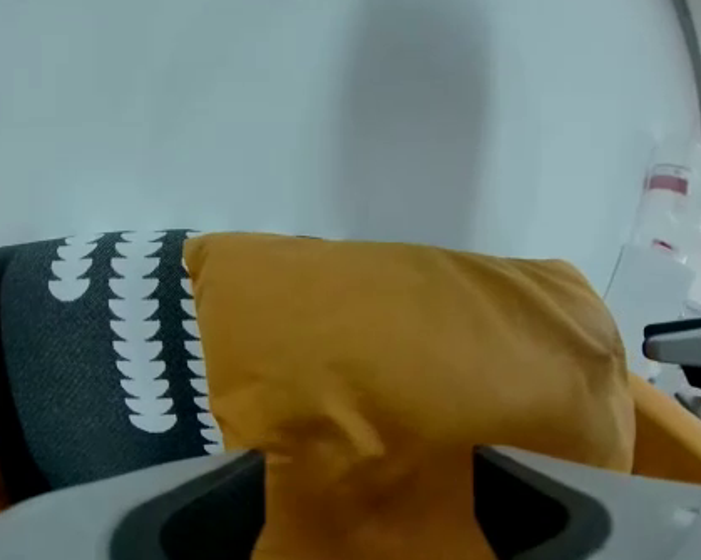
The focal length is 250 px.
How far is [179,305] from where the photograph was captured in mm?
198

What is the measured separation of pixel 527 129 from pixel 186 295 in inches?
20.38

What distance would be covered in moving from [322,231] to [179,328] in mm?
174

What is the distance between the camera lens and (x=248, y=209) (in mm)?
256

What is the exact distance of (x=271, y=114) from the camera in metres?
0.237

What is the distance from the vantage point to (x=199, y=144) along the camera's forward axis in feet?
0.731

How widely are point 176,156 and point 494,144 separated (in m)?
0.396

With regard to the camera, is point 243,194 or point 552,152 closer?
point 243,194

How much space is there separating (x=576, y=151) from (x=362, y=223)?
50.0cm

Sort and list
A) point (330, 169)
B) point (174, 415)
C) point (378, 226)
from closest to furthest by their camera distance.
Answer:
point (174, 415), point (330, 169), point (378, 226)

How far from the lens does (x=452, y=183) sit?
0.327m

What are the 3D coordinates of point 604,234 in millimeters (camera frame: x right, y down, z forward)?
(722, -172, 537)

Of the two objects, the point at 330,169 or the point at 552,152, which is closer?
the point at 330,169

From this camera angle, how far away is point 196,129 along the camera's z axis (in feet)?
0.714

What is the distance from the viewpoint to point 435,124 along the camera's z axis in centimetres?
29.4

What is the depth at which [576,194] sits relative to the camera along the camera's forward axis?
1.421 feet

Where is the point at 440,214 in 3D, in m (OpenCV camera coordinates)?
(0.121, -0.092, 0.336)

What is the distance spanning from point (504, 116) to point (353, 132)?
0.244 meters

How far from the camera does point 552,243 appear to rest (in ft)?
1.472

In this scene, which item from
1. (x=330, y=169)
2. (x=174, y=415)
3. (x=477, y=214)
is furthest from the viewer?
(x=477, y=214)

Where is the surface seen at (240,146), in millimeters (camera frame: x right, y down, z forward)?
(-108, -134, 237)

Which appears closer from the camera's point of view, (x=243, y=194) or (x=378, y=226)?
(x=243, y=194)

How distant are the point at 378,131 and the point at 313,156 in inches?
3.16
